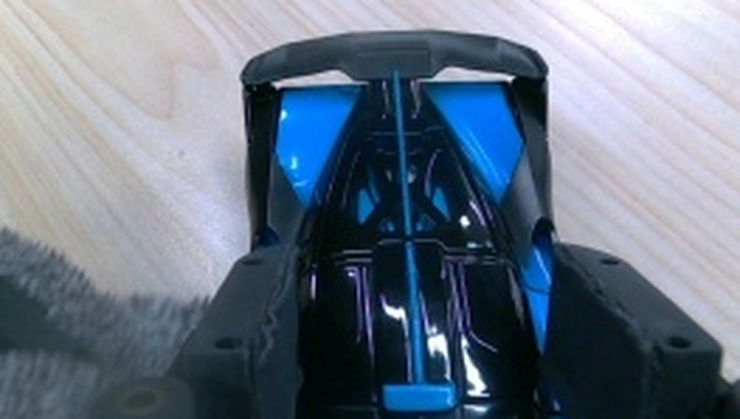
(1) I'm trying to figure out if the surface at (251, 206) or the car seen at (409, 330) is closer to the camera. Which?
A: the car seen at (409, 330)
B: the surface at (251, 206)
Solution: A
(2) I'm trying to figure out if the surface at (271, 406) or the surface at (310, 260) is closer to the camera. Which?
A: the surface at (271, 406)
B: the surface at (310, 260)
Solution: A
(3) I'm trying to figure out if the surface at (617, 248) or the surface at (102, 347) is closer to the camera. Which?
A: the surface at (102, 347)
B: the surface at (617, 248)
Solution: A
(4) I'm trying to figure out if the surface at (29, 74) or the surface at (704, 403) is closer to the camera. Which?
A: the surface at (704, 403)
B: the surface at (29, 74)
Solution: A
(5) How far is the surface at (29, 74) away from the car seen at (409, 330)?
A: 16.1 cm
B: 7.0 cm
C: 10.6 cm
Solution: A
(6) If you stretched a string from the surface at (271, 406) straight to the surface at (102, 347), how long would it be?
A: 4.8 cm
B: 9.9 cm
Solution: A
